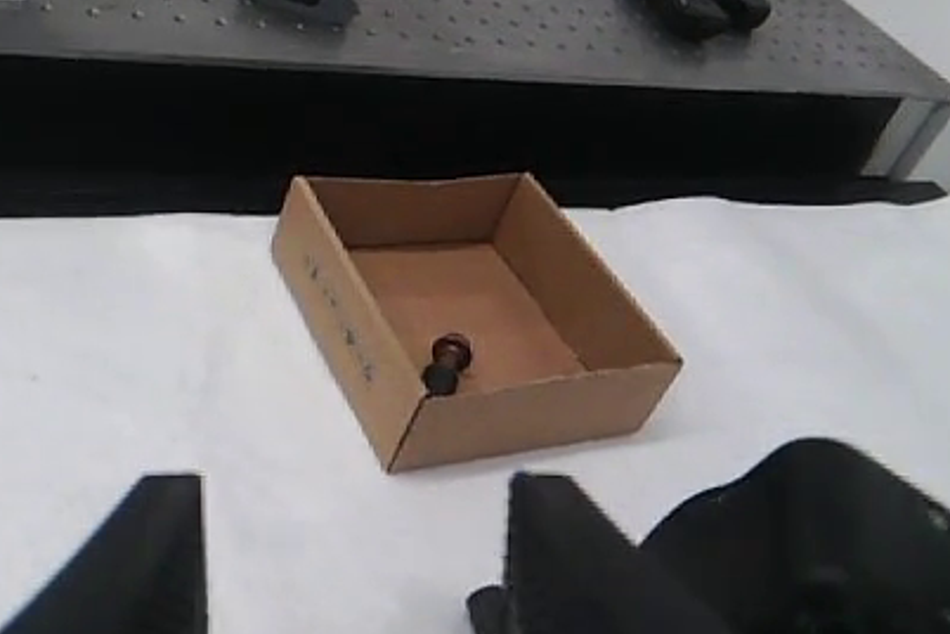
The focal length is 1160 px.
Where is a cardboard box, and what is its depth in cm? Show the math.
Position in the image: (393, 263)
Edges: (311, 330), (617, 281)
Span in the image = √((617 − 311)² + (330 − 281)²) = 310 px
Physical span ≈ 15.9 cm
Depth = focal length × physical span ÷ span in the image = 1160 × 15.9 ÷ 310 = 59.5 cm
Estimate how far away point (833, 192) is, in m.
0.878
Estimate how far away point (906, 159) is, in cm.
95.9
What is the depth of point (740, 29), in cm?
88.1
